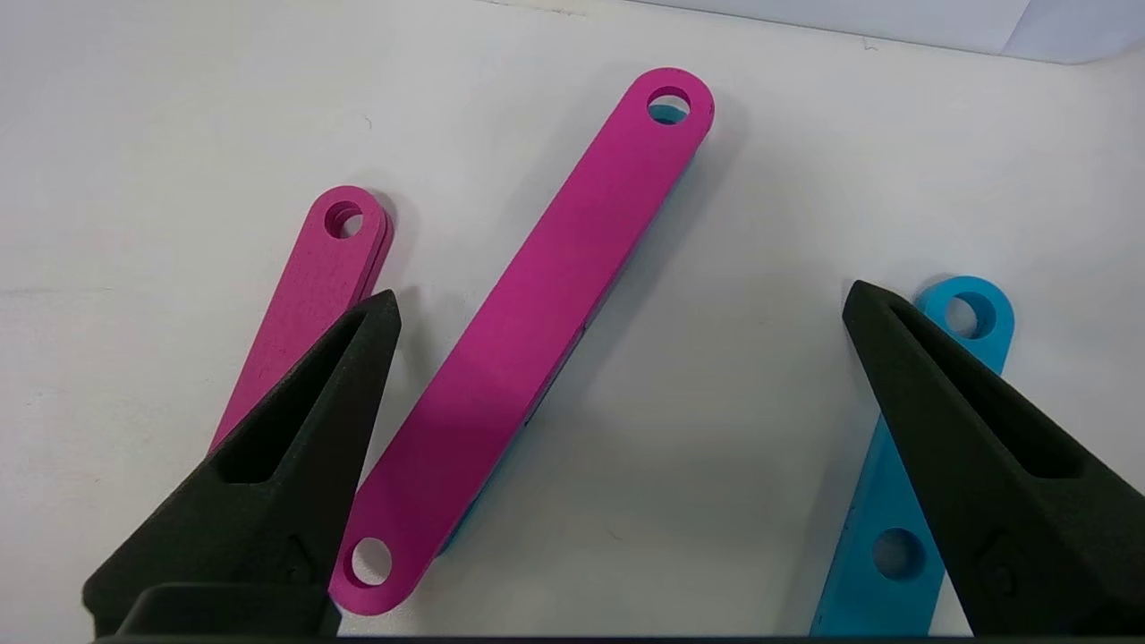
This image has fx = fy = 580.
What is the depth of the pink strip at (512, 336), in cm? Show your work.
Actual size ≈ 2.1 cm
Edges: (477, 313), (560, 368)
Apparent size = sqrt((560 - 477)^2 + (368 - 313)^2) = 100 px
Distance = focal length * actual size / apparent size = 580 * 2.1 / 100 = 12.2 cm
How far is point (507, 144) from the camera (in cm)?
14.1
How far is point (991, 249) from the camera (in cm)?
12.9
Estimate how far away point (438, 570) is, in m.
0.124
